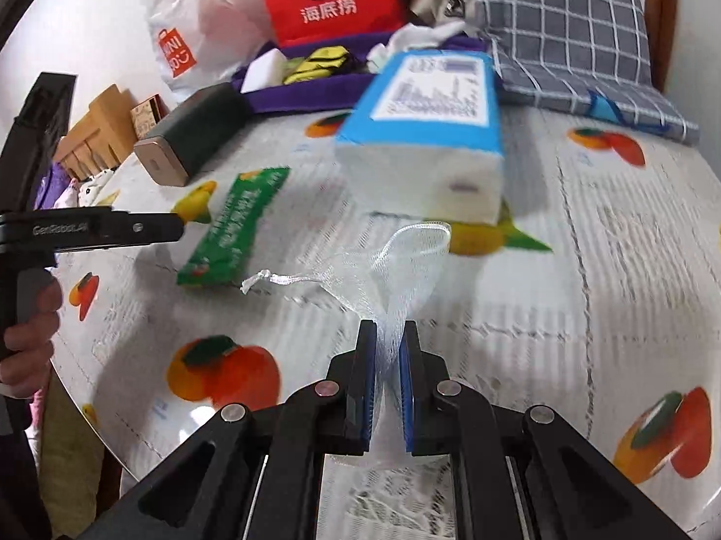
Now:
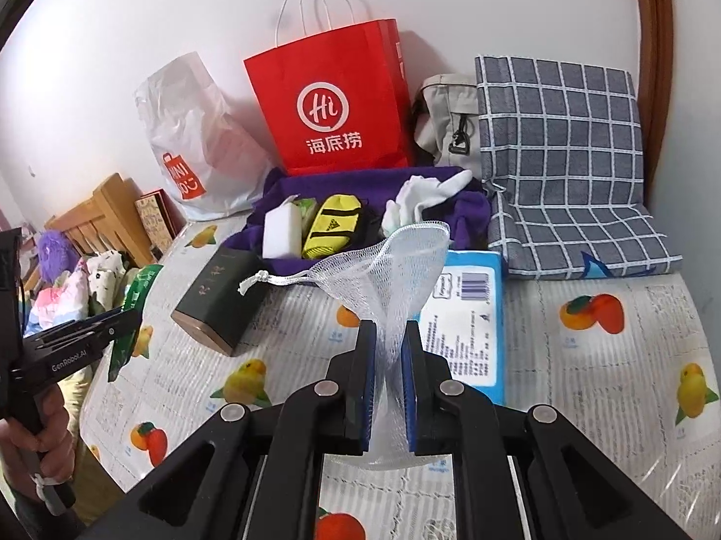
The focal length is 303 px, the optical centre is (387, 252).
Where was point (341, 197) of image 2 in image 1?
[329, 49]
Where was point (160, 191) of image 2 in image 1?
[155, 97]
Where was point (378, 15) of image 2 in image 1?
out of view
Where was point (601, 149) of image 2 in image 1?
[603, 22]
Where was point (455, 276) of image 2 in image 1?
[438, 61]
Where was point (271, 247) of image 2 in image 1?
[251, 82]
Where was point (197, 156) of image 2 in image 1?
[192, 25]
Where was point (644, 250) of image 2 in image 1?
[656, 107]
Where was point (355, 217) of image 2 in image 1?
[341, 60]
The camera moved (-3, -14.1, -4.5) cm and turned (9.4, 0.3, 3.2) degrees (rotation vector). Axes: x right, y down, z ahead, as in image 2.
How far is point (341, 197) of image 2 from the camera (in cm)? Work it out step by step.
In image 1: (329, 49)
Lens distortion: too large to triangulate
Depth by eye ≈ 44.3 cm
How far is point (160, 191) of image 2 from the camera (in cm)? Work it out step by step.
In image 1: (155, 97)
Lens distortion: too large to triangulate
Depth by eye ≈ 74.5 cm
